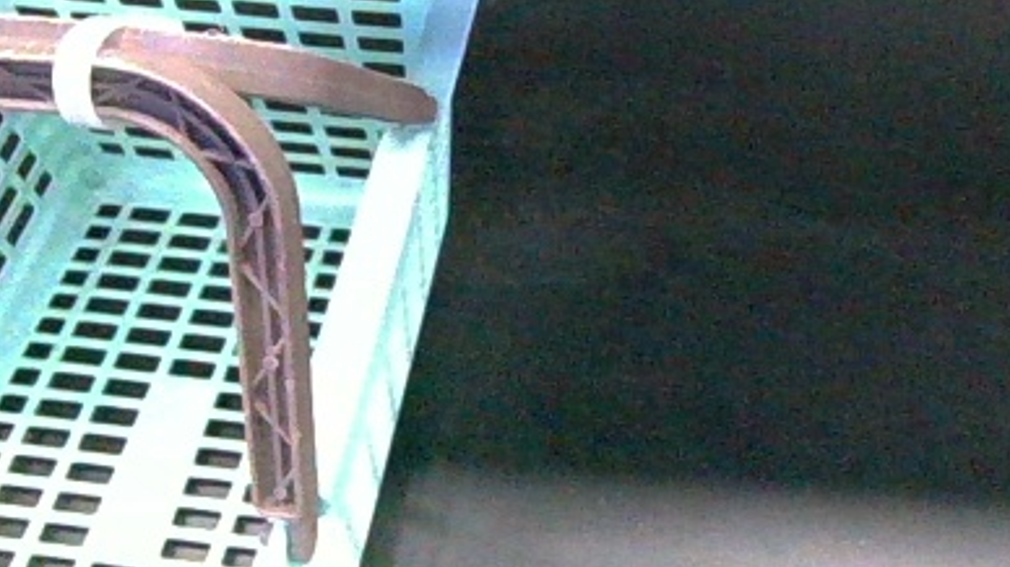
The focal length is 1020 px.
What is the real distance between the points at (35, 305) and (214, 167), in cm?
38.0
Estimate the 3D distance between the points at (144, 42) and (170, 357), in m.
0.33
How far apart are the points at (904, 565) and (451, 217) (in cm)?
27.0
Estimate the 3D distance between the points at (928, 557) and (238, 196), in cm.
36.8
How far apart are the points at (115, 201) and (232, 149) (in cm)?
39.5
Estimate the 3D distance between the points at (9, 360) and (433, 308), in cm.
21.6
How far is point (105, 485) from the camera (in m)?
0.47
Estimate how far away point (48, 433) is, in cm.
48.6
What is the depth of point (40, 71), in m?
0.21
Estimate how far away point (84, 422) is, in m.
0.49
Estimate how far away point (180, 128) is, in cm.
21.6
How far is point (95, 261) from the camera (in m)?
0.54
